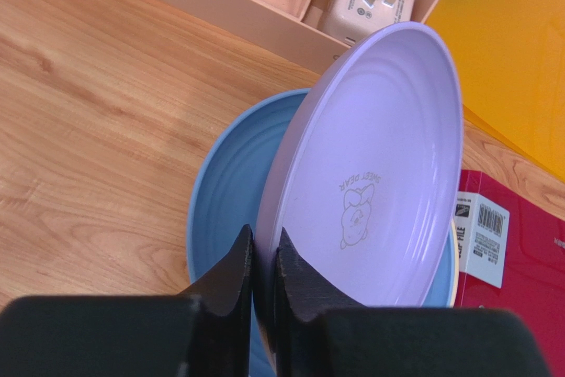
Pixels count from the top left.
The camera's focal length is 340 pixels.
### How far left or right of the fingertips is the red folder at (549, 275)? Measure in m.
0.261 meters right

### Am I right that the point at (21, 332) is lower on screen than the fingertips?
yes

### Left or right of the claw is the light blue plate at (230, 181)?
left

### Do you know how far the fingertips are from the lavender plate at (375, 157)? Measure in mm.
74 millimeters

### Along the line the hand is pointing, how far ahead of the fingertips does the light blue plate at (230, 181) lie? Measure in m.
0.060 meters

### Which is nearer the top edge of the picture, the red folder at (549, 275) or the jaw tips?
the jaw tips

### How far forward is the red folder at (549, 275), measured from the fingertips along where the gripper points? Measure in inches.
2.4 inches

